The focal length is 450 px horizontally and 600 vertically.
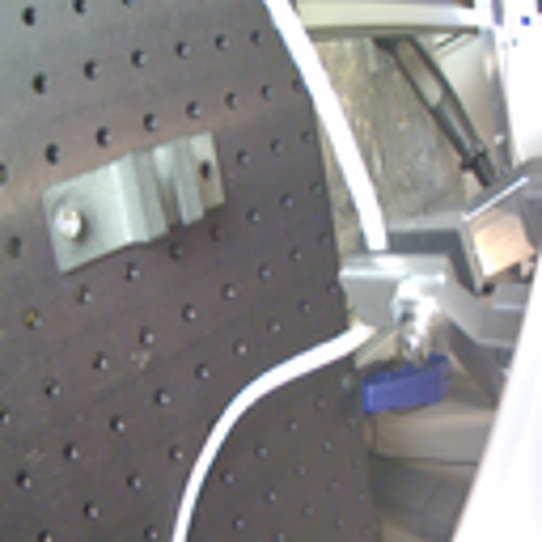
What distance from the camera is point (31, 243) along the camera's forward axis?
17.9cm

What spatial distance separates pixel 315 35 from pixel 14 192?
0.23m

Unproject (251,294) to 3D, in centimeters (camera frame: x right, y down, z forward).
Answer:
(-0.9, 0.8, 24.9)

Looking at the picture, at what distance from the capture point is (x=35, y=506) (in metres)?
0.18

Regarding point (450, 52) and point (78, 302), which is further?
point (450, 52)

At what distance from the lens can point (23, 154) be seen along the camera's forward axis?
175 millimetres

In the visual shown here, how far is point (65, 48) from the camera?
183 millimetres

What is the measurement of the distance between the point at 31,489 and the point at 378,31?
0.34 meters

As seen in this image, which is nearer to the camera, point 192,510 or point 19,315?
point 19,315

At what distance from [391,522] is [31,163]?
60.1 centimetres

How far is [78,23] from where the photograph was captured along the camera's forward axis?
186 millimetres

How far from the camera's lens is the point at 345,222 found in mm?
586

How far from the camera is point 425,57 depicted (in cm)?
48.0

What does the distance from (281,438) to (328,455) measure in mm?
43

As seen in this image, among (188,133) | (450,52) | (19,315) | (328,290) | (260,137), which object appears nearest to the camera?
(19,315)

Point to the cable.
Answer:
[362, 192]

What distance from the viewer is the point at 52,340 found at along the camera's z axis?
18.5 centimetres

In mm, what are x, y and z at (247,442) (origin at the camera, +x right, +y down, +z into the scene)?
(-12, 72, 250)
